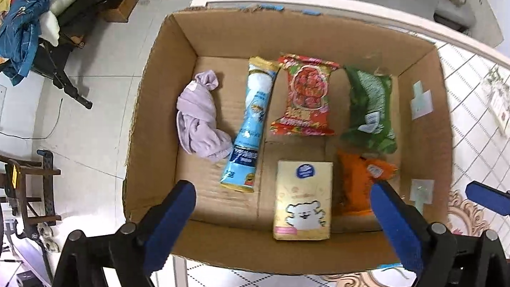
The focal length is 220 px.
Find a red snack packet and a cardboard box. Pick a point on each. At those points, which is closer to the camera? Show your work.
Red snack packet: at (308, 74), depth ≈ 28.2 cm
Cardboard box: at (122, 5), depth ≈ 104.3 cm
Depths: 28.2 < 104.3
Closer to the camera: red snack packet
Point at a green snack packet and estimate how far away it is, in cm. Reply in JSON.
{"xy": [370, 130], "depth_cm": 24.5}
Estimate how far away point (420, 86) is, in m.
0.25
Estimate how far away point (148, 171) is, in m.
0.20
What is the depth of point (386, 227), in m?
0.09
